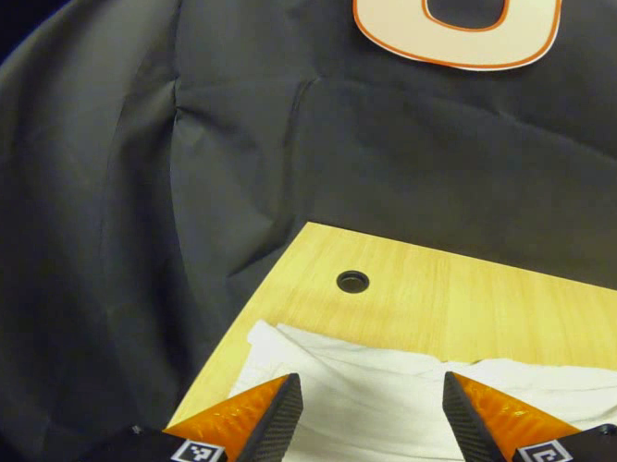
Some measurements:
At what distance from the camera does the wooden table at pixel (523, 306) appear in inches?
15.5
What's the distance from my viewpoint to the spot at (355, 153) in inches?
18.3
distance camera the spot at (564, 234)
(Unit: inches)
14.9
Which one is less deep in the scene, the spot at (378, 423) or the spot at (373, 84)?
spot at (378, 423)
When you look at this photo, can you tell me which of the two, the spot at (215, 256) or the spot at (521, 58), is positioned farther away from the camera that took it?
spot at (215, 256)
Give me the direct distance from the wooden table at pixel (523, 306) to the spot at (373, 84). (Unit: inches)
18.9
Now find how far the spot at (564, 234) is from the spot at (327, 339). (Unit: inches)
18.1
